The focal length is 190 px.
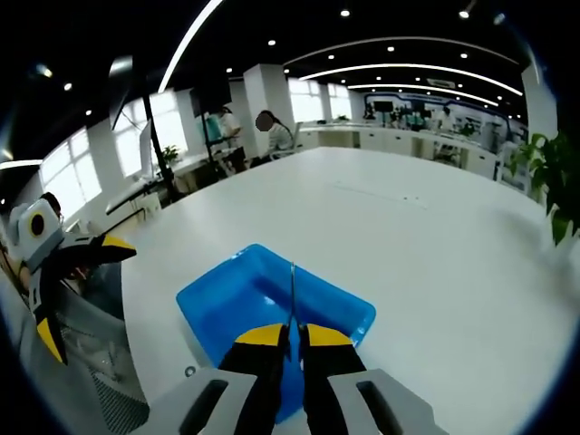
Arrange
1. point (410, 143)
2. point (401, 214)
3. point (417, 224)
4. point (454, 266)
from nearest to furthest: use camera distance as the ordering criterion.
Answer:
point (454, 266) → point (417, 224) → point (401, 214) → point (410, 143)

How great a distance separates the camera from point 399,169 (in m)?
0.596

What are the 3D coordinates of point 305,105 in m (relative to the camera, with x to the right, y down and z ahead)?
(0.372, -3.524, 4.441)

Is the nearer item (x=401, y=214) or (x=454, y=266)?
(x=454, y=266)

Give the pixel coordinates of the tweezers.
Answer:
(293, 289)

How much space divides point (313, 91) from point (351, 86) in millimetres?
1693

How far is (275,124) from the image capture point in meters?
2.043

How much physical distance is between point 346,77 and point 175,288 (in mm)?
6542

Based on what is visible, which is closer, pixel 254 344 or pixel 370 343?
pixel 254 344

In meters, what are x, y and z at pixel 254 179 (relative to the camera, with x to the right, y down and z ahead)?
(-0.141, -0.196, 0.679)

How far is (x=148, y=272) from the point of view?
0.973 ft

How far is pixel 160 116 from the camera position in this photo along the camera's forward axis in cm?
265.7

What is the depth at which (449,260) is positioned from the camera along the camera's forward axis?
21.9 cm

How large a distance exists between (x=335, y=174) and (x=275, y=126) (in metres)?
1.849

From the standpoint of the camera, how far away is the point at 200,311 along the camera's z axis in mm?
187

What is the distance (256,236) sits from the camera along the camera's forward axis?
349 mm

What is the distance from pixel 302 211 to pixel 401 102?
18.757 feet

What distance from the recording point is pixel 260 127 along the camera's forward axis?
202.5 centimetres
